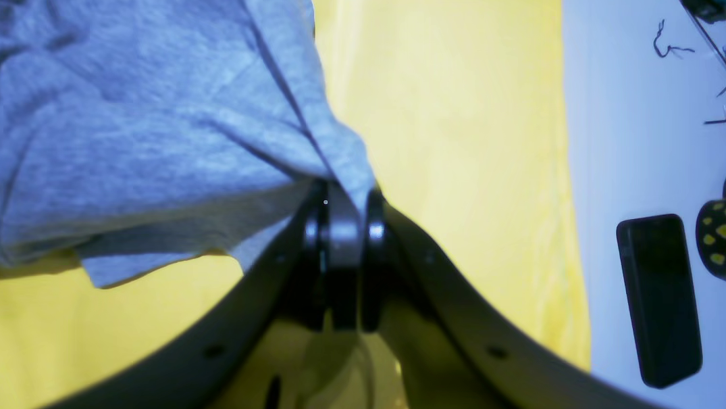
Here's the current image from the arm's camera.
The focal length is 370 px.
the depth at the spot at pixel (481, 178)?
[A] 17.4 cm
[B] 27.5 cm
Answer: [B]
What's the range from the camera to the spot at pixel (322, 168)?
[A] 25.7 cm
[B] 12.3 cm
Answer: [B]
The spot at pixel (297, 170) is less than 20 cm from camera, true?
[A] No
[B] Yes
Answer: [B]
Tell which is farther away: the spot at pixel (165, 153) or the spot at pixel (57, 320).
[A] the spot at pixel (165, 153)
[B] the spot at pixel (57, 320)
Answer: [B]
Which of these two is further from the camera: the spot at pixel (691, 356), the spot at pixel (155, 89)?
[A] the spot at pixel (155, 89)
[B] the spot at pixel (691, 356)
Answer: [B]
